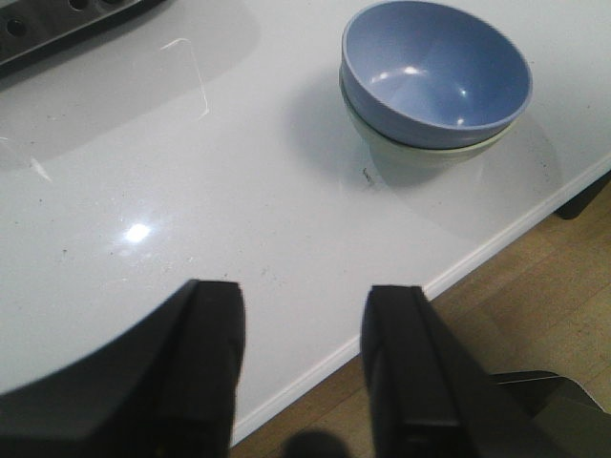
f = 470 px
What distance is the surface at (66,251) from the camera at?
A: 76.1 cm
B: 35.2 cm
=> B: 35.2 cm
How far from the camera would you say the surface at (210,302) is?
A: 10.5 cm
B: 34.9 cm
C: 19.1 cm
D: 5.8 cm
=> A: 10.5 cm
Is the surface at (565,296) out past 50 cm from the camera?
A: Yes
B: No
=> A: Yes
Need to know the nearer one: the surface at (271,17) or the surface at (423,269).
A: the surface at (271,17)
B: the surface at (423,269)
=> B: the surface at (423,269)
